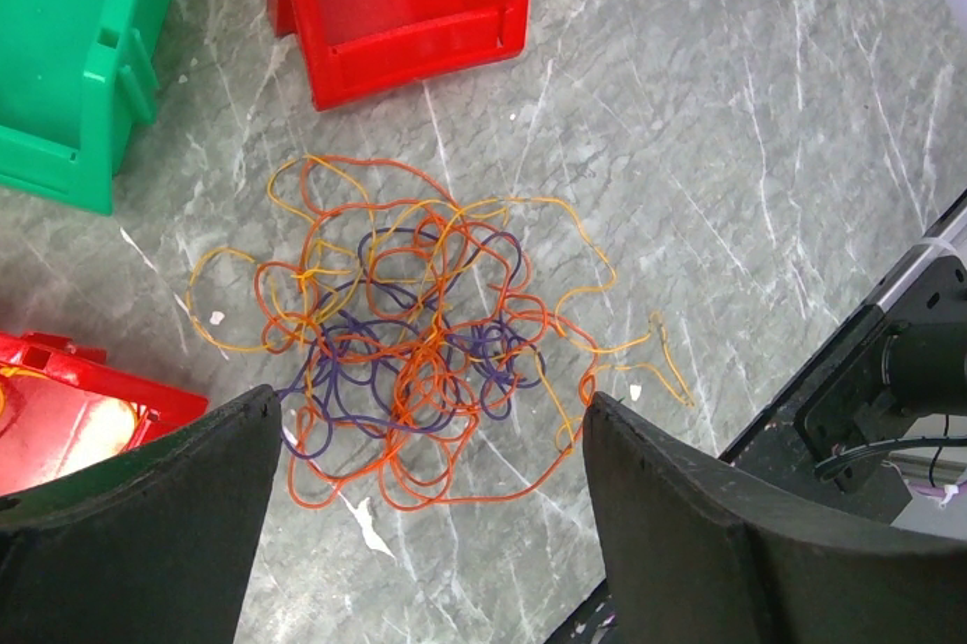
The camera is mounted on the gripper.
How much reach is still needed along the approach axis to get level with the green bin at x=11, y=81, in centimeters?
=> 18.1 cm
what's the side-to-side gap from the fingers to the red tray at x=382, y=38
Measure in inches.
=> 1.3 in to the left
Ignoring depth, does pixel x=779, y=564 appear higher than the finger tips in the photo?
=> no
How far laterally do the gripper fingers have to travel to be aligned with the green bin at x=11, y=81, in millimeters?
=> 203 mm to the left
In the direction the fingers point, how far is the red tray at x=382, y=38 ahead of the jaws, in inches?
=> 8.2 in
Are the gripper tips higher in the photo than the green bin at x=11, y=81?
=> no
